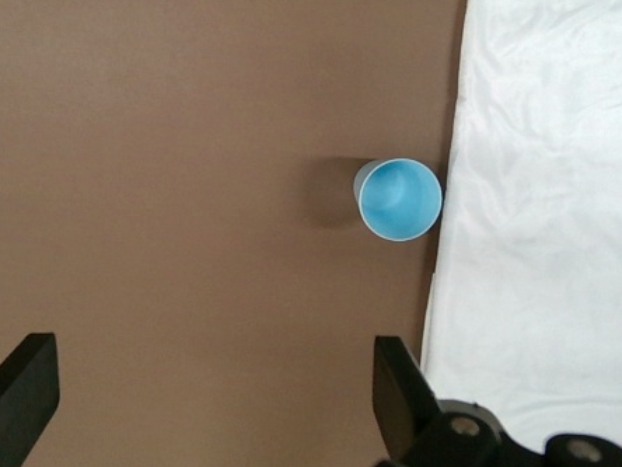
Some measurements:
1. How far left or right should I steer the arm to line up with the blue cup (cm)? Format: JSON Use signs: + is right.
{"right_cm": 16.3}
2. Tell me the distance from the camera to the blue cup. Report lengths in cm. Format: JSON
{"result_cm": 57.2}
